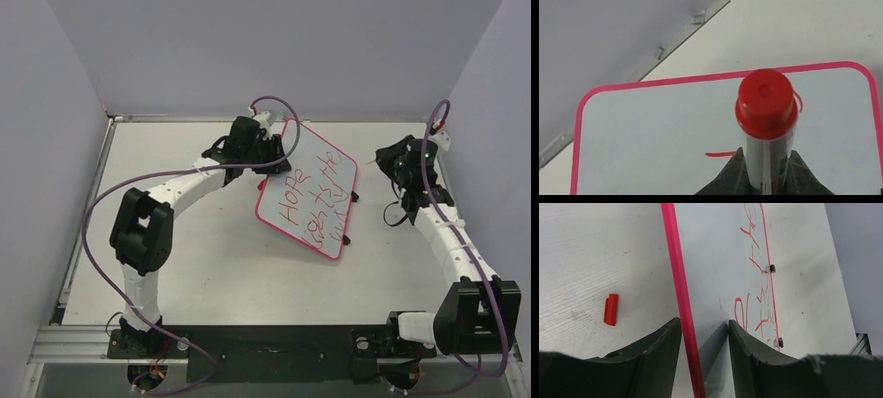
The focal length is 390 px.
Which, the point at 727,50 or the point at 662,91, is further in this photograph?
the point at 727,50

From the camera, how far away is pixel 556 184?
0.80m

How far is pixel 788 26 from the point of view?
1.476ft

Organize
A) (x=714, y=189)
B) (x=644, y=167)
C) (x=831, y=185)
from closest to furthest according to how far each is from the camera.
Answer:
(x=714, y=189) < (x=831, y=185) < (x=644, y=167)

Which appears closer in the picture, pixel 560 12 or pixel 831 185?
pixel 831 185

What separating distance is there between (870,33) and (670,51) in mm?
351

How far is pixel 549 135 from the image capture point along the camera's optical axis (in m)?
0.84

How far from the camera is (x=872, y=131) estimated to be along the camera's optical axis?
12.05 inches

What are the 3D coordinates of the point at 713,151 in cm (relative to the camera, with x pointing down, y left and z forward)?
(4.7, -0.3, 33.9)

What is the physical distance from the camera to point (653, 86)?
0.37 m

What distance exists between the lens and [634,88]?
1.235 feet

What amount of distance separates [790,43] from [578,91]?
440mm

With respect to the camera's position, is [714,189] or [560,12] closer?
[714,189]

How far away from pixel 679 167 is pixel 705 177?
0.084 feet

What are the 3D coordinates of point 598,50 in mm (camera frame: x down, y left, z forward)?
(-74, 173, 641)

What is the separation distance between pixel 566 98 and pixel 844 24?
0.54 meters

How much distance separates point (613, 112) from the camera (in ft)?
1.23

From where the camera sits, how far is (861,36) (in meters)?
0.37

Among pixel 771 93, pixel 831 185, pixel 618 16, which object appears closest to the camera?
pixel 771 93

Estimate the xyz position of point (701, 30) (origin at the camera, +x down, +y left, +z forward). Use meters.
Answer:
(-0.097, 0.011, 0.573)

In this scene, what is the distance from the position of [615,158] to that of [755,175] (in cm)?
27.5

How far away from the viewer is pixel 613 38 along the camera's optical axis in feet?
2.04
